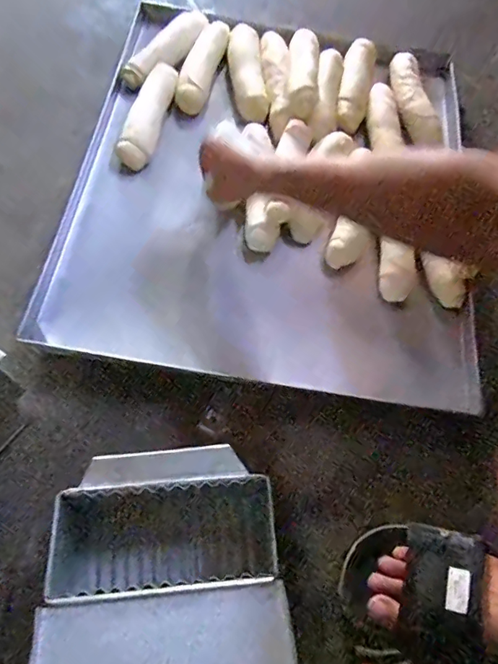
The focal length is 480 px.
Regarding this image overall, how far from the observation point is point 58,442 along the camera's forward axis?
1.730 feet

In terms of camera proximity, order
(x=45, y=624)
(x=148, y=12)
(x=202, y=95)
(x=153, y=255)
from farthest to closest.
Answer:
(x=148, y=12)
(x=202, y=95)
(x=153, y=255)
(x=45, y=624)

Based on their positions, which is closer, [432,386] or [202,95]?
[432,386]

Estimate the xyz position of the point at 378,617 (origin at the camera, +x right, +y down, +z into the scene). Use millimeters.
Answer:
(127, 279, 465)

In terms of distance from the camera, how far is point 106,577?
1.531 ft

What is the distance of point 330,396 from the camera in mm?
552

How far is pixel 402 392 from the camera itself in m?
0.62

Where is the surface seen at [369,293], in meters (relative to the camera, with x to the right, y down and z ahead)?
(0.165, -0.052, 0.651)

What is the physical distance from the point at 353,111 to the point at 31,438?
2.148 feet

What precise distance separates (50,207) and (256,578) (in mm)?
601

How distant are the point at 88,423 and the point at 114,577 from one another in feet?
0.53

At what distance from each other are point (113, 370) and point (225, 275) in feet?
0.64

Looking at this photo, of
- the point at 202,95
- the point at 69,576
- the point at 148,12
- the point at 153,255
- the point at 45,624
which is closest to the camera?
the point at 45,624

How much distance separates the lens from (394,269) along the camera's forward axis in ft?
2.11

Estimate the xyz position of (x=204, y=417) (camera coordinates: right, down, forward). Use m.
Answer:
(-0.050, 0.097, 0.542)

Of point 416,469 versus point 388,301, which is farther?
point 388,301

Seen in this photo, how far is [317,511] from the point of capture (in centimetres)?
51.6

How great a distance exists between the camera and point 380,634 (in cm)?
45.6

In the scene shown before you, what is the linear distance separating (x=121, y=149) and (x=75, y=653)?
592 millimetres

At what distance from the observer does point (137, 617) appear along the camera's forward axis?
0.39 meters

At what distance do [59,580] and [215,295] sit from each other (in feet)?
1.18

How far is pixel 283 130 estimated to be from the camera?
72.1 centimetres

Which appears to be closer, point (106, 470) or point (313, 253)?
point (106, 470)
